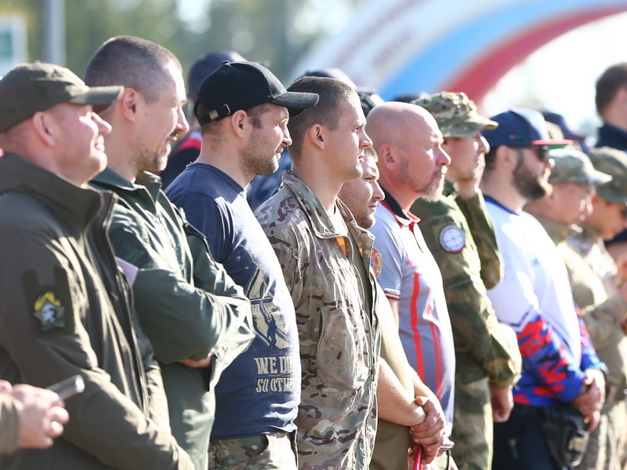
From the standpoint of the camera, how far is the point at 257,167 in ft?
26.1

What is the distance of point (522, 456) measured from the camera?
422 inches

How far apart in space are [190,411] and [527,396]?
4167 millimetres

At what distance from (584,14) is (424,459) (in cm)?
3998

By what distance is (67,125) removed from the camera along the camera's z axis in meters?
6.51

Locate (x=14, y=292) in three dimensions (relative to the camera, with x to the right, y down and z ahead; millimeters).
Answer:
(-673, 130, 6184)

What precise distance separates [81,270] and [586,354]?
508 centimetres

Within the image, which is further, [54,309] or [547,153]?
[547,153]

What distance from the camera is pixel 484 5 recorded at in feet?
155

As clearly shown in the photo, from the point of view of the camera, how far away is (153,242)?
6980 millimetres

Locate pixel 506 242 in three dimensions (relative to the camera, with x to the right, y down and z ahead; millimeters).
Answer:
(754, 28, 10710)

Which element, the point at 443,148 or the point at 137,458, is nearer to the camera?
the point at 137,458

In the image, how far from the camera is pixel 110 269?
21.6 feet

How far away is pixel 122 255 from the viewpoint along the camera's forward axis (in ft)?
22.5

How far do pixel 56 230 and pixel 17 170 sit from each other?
200 mm

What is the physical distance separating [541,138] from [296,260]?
3173mm

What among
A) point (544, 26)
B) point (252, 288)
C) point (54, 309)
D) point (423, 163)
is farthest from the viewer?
point (544, 26)

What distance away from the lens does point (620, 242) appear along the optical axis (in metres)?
13.3

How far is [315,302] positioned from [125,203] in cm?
124

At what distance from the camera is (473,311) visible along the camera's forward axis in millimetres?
9866

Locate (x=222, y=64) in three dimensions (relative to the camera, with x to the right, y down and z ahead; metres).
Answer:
(-0.26, -0.49, 7.83)

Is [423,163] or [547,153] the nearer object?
[423,163]

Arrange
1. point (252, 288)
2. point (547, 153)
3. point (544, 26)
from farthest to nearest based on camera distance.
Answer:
1. point (544, 26)
2. point (547, 153)
3. point (252, 288)
